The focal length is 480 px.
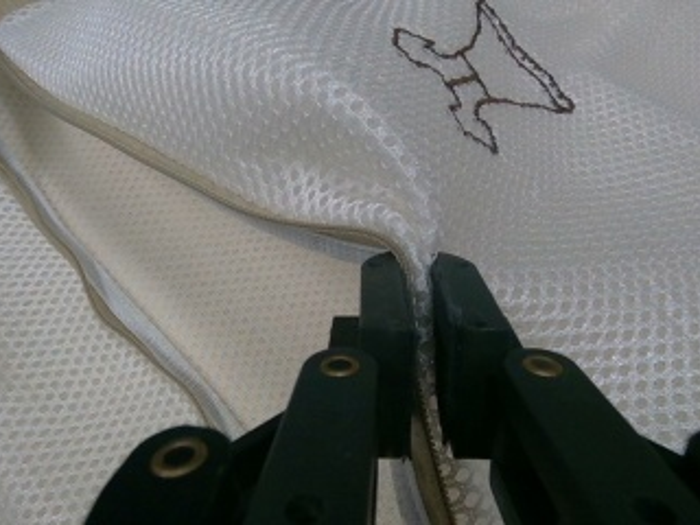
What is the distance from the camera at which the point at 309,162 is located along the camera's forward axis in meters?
0.15

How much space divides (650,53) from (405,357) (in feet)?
0.84

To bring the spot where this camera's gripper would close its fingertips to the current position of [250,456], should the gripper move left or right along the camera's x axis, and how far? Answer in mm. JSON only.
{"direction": "left", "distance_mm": 28}

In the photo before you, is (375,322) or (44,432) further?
(44,432)

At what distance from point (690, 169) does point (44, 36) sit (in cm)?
28.9

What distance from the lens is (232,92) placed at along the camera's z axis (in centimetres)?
15.6

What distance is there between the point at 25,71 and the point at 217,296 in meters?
0.13

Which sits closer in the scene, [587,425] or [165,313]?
[587,425]

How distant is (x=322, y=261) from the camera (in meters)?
0.18

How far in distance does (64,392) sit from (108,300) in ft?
0.12

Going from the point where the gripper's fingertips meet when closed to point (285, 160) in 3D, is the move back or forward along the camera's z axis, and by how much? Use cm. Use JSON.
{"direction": "forward", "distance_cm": 4.3}

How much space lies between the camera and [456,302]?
0.09 meters

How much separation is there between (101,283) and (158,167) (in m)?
0.05

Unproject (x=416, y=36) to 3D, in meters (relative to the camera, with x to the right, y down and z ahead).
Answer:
(0.031, -0.106, 0.221)

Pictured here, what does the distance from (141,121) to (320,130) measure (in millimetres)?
76

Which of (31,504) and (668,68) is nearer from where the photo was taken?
(31,504)

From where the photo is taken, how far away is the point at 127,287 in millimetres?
194

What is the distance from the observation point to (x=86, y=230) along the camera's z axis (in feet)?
0.67

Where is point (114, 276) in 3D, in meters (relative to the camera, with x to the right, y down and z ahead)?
(-0.095, 0.006, 0.196)

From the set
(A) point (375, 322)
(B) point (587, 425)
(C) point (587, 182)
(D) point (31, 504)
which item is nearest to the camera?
(B) point (587, 425)

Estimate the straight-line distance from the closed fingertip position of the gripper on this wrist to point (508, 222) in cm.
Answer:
10.2

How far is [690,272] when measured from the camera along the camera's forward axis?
0.18 metres

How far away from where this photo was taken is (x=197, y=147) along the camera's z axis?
0.17 m

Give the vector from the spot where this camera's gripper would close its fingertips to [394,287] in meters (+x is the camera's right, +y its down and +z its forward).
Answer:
(-0.005, -0.001, -0.017)

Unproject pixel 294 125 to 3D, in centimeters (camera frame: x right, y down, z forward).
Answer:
(-1.7, -4.2, 14.7)

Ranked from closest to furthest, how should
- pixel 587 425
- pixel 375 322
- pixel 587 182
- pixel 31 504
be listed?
pixel 587 425 < pixel 375 322 < pixel 31 504 < pixel 587 182

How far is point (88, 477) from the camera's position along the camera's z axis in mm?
152
